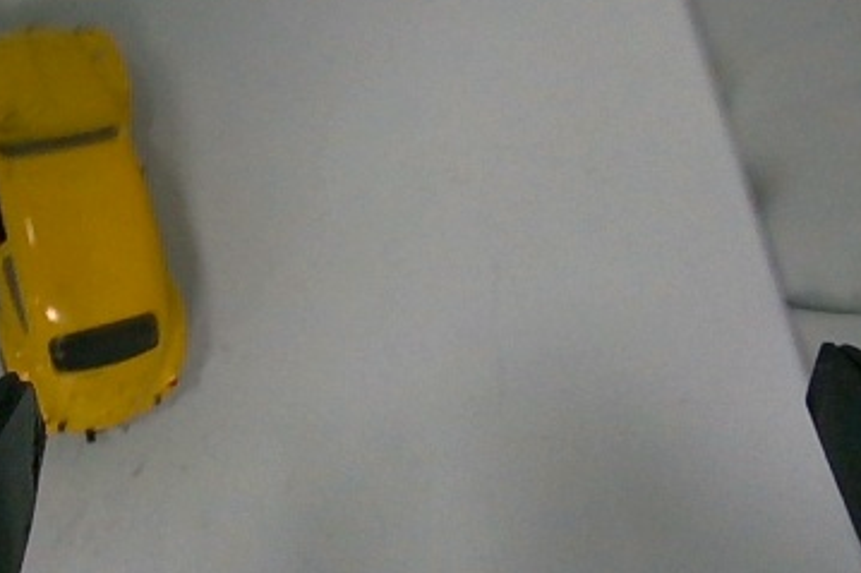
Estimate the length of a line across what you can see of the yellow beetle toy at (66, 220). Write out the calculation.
Real size ~ 10.0 cm
Endpoints: (19, 33), (118, 426)
Size in pixels = sqrt((118 - 19)**2 + (426 - 33)**2) = 405 px
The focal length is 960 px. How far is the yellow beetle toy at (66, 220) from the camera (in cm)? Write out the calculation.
Depth = focal length * real size / size in pixels = 960 * 10.0 / 405 = 23.7 cm
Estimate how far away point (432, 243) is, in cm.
30.6
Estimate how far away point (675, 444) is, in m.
0.319
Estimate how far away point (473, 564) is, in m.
0.283
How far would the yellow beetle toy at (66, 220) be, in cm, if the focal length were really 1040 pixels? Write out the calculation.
Depth = focal length * real size / size in pixels = 1040 * 10.0 / 405 = 25.7 cm
